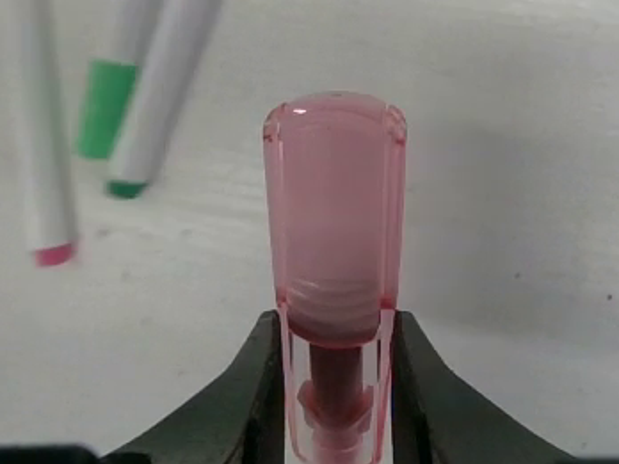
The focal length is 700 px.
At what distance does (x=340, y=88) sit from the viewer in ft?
0.641

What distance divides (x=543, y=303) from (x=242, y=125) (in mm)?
100

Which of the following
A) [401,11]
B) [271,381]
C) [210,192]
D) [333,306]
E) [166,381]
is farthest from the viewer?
[166,381]

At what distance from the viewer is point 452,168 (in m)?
0.192

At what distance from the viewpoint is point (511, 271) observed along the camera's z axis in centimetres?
19.5

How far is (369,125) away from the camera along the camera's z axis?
4.92 inches

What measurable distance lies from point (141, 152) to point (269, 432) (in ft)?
0.481

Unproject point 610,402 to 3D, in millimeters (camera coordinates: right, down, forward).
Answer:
(87, 49, 197)

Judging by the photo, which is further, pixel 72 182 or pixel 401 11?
pixel 72 182

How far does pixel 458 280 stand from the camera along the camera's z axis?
200 mm

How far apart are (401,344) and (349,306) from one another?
0.049 ft

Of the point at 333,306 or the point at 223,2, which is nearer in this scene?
the point at 333,306

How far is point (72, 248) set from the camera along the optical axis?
0.760ft

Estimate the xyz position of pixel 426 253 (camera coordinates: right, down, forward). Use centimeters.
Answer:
(3.4, 0.6, 20.0)

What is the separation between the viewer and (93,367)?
242 millimetres

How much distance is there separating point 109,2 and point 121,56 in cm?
1.6

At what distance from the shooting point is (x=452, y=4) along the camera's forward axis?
0.595ft

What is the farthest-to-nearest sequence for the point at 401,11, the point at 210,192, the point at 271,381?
the point at 210,192 > the point at 401,11 > the point at 271,381

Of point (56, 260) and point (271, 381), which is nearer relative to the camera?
point (271, 381)

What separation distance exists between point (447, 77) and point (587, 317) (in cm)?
7.8

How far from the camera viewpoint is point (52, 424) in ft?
0.834

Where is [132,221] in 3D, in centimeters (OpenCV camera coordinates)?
(-5.5, -0.3, 22.4)
